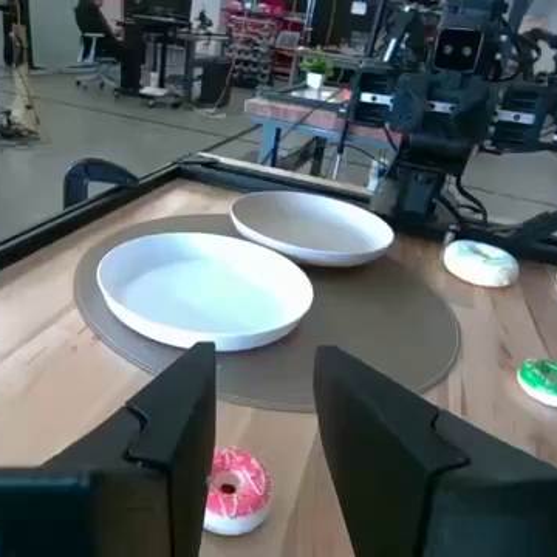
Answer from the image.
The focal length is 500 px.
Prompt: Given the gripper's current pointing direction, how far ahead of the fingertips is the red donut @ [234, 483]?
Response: 13.7 centimetres from the fingertips.

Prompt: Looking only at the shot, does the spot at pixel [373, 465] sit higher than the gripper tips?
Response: No.

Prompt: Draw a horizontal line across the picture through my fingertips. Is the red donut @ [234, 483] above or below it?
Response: The red donut @ [234, 483] appears below the fingertips in the picture.

